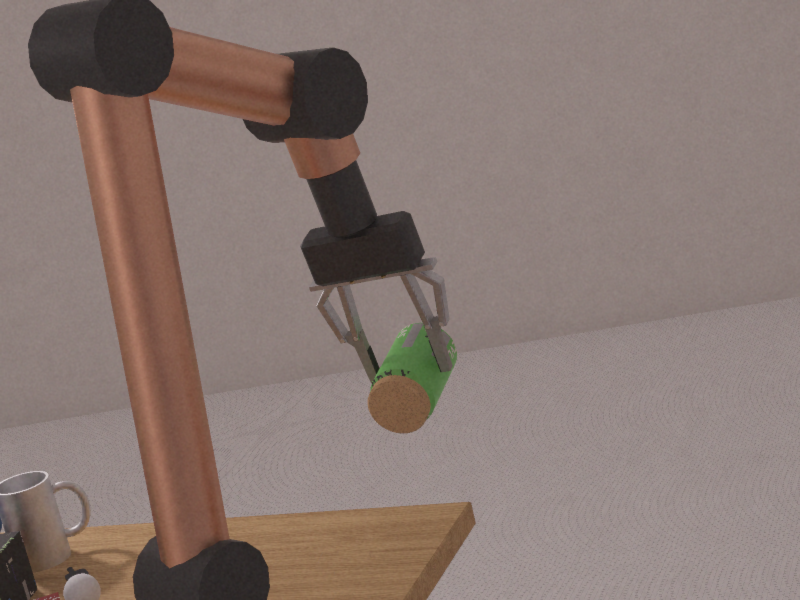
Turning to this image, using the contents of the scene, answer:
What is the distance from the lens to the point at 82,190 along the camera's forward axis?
17.651 ft

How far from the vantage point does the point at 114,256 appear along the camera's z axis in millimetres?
1405

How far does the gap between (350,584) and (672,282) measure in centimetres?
357.9

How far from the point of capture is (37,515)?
1962 mm

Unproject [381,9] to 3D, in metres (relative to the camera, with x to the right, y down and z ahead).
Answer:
(-0.056, -0.876, 5.073)

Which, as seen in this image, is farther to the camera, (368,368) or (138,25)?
(368,368)

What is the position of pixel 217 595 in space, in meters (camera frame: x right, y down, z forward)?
(-0.157, 0.254, 1.445)

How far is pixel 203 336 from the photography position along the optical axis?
5.47 meters

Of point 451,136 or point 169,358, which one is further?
point 451,136

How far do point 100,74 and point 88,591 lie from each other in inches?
27.24

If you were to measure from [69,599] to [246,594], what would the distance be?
42.2 cm

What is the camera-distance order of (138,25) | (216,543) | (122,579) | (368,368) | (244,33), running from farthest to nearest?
(244,33)
(122,579)
(368,368)
(216,543)
(138,25)

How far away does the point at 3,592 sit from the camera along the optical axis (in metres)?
1.84

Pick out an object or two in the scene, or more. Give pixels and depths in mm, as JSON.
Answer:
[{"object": "jar", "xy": [409, 381], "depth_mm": 1631}]

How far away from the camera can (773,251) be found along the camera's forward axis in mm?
5126

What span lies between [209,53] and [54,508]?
74.8 centimetres

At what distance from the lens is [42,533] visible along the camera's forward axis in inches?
77.46

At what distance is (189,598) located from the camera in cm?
143.9
